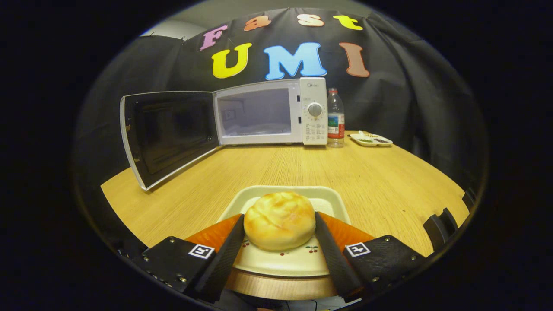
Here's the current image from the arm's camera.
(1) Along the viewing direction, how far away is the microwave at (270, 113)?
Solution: 44.7 centimeters
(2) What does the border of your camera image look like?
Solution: The view is a round fisheye image with black around its edges.
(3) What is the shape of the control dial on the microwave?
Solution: Round
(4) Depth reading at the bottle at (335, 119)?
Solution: 40.8 centimeters
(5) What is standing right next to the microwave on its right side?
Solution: A clear bottle with a red and green label stands next to it.
